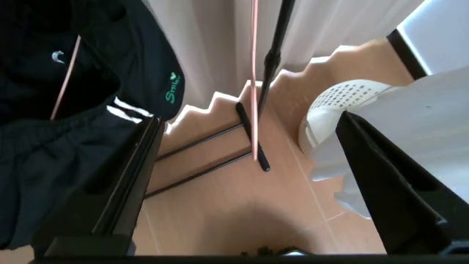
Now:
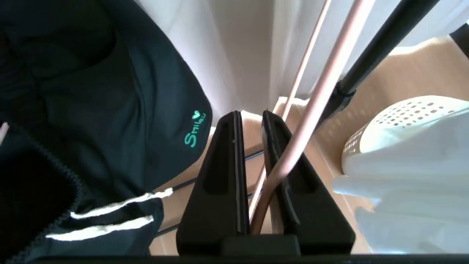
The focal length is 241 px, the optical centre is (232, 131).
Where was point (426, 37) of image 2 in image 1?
[367, 38]
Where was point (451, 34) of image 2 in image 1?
[387, 37]
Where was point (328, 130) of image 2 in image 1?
[288, 111]
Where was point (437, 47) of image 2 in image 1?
[377, 47]
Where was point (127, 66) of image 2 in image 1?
[132, 28]
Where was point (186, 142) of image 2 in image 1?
[167, 98]
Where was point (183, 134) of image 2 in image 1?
[164, 92]
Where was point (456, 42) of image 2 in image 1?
[390, 43]
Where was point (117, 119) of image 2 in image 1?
[125, 61]
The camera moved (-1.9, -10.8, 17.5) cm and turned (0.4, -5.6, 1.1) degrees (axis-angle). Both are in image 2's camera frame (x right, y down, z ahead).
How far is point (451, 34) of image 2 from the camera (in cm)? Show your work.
Same point in image 1: (387, 37)
Lens distortion: small
Corrected for the turn = (387, 37) rotated by (-0.4, 5.6, -1.1) degrees = (420, 29)
Shift in x = 420 - 451 = -31 px
Pixels from centre = 420 - 232 = 188 px
Depth = (focal length * move right - pixels from centre * move ahead) / shift = (241 * (-1.9) - 188 * 17.5) / (-31) = (-457.9 - 3290) / (-31) = -3747.9 / (-31) = 120.9 cm
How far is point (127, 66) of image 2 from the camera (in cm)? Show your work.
Same point in image 1: (132, 28)
Lens distortion: small
Corrected for the turn = (132, 28) rotated by (-0.4, 5.6, -1.1) degrees = (157, 35)
Shift in y = 35 - 66 = -31 px
Pixels from centre = 35 - 131 = -96 px
Depth = (focal length * move down - pixels from centre * move ahead) / shift = (241 * (-10.8) - (-96) * 17.5) / (-31) = (-2602.8 - (-1680)) / (-31) = -922.8 / (-31) = 29.8 cm
